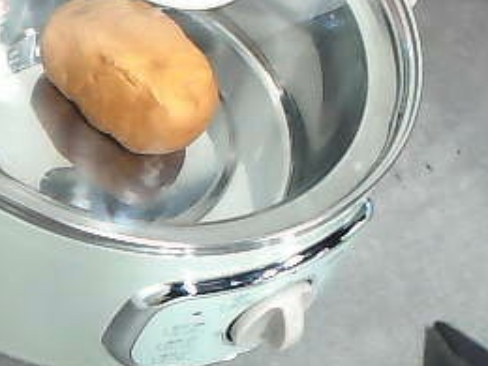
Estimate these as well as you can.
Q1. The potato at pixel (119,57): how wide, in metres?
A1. 0.061 metres

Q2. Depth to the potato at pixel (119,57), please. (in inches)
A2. 15.1 inches

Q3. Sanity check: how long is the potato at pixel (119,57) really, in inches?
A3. 3.5 inches

